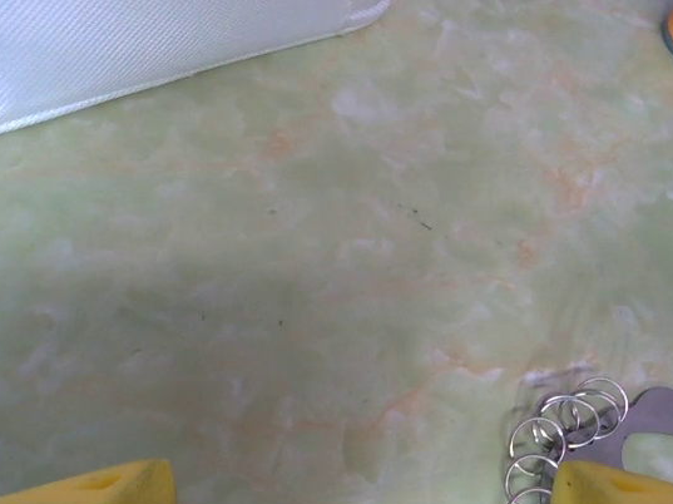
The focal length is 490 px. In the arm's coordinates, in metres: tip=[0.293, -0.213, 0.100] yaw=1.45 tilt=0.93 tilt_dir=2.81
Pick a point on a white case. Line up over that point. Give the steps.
White case: pixel (38, 62)
Going straight down, the gripper lands at: (296, 475)
Offset right in the image ≈ -0.101 m
Offset up in the image ≈ 0.127 m
Image right, in the arm's axes = (cos(yaw), sin(yaw)) = (cos(1.45), sin(1.45)) = (0.121, 0.993)
Image up, in the arm's axes = (-sin(yaw), cos(yaw)) = (-0.993, 0.121)
Move = offset right × image right + offset up × image up = -0.101 × (0.121, 0.993) + 0.127 × (-0.993, 0.121) = (-0.138, -0.085) m
Target = tip + move = (0.293, -0.213) + (-0.138, -0.085) = (0.155, -0.298) m
Distance to move = √((-0.138)² + (-0.085)²) = 0.162 m
Lined up already (within 0.02 m)? 0.162 ≥ 0.02, so no
